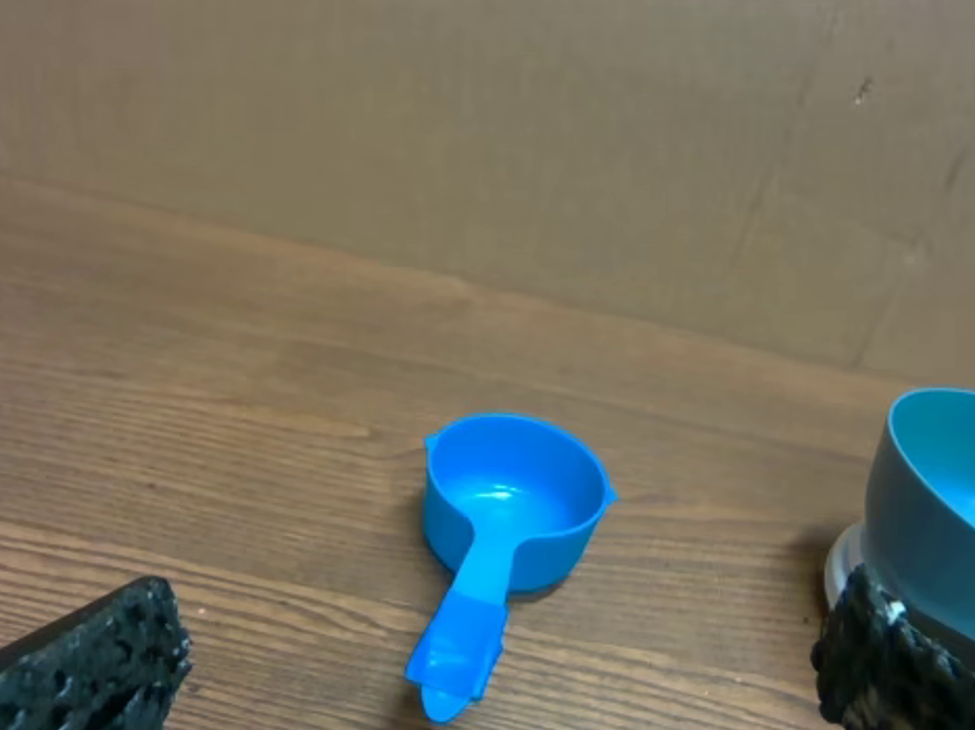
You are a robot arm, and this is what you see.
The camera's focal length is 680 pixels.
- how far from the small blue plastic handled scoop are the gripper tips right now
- 10.6 inches
